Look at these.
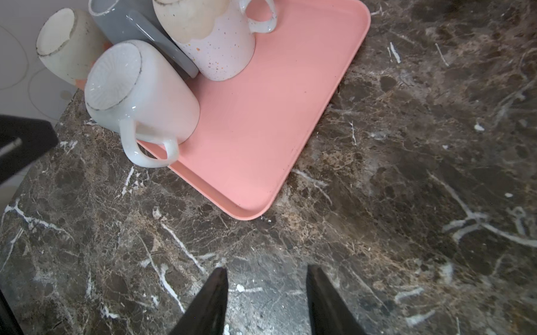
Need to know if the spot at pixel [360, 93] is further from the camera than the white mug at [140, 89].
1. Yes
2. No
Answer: 1. Yes
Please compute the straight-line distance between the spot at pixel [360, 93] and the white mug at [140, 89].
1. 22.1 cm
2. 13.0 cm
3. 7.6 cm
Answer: 1. 22.1 cm
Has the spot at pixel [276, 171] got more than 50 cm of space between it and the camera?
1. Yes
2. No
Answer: 2. No
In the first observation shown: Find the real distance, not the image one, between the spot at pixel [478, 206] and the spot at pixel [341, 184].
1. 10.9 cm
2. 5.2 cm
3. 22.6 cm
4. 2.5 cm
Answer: 1. 10.9 cm
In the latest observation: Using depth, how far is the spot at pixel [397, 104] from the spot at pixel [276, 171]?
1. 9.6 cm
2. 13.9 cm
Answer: 2. 13.9 cm
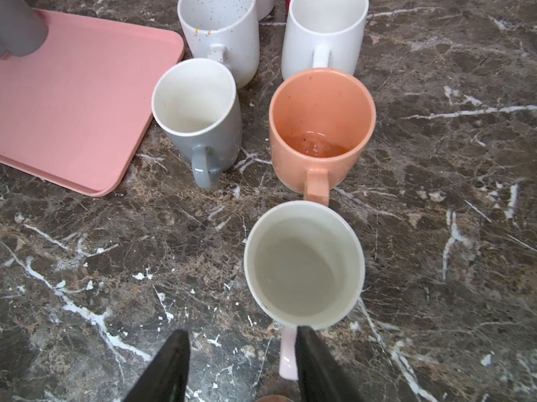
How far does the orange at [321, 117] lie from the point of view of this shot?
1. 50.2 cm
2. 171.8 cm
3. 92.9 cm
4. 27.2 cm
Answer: 4. 27.2 cm
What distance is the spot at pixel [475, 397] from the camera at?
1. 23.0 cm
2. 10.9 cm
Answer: 1. 23.0 cm
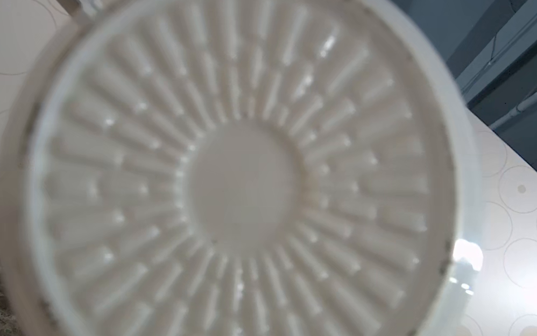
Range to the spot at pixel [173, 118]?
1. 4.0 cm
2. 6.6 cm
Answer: 2. 6.6 cm
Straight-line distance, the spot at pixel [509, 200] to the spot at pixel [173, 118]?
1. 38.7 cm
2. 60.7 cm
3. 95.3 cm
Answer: 3. 95.3 cm
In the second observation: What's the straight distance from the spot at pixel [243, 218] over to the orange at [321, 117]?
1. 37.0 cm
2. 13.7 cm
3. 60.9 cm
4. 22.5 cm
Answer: 2. 13.7 cm
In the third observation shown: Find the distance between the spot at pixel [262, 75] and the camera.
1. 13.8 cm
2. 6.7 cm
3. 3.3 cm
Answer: 2. 6.7 cm
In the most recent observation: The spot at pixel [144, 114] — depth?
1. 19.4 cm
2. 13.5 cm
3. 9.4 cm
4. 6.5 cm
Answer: 4. 6.5 cm
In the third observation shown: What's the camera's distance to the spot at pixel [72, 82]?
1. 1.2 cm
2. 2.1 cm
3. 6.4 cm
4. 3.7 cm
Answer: 3. 6.4 cm
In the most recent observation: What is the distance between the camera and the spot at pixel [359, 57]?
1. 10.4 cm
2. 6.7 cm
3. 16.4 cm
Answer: 2. 6.7 cm
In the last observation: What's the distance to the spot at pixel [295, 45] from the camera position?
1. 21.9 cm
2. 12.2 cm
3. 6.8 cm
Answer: 3. 6.8 cm
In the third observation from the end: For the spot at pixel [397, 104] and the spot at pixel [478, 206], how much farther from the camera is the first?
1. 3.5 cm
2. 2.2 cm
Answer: 1. 3.5 cm
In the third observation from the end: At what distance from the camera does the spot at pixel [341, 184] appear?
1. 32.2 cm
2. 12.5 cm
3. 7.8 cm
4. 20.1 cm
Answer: 4. 20.1 cm
